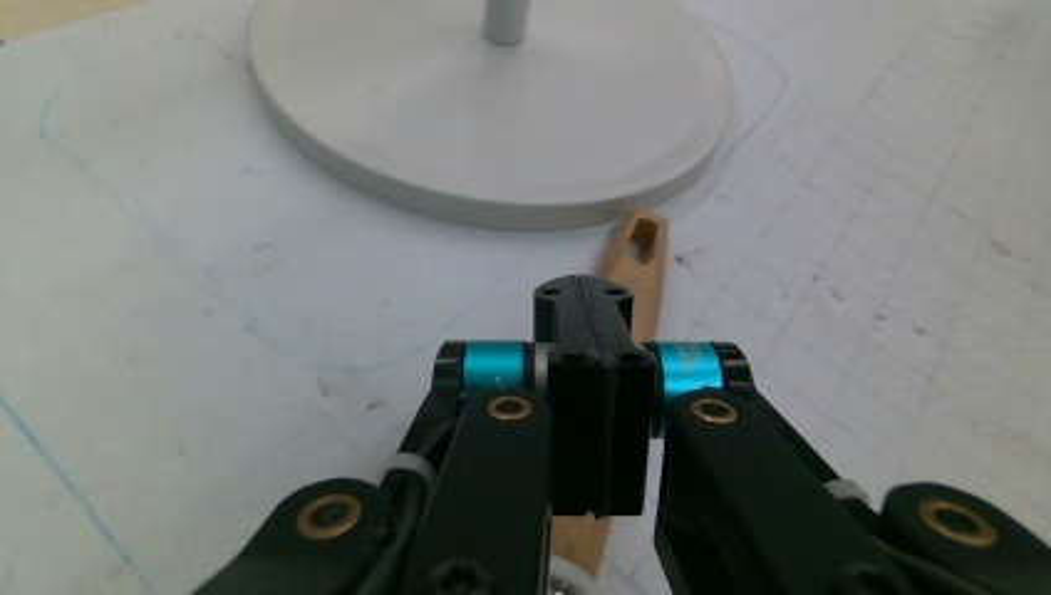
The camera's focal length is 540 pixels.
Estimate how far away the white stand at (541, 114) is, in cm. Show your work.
Actual size ≈ 18.2 cm
Edges: (273, 114), (729, 114)
Size in pixels = 729 - 273 = 456 px
Distance = focal length × actual size / size in pixels = 540 × 18.2 / 456 = 21.6 cm
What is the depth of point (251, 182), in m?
0.185
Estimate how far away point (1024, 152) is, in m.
0.270
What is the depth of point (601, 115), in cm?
21.5
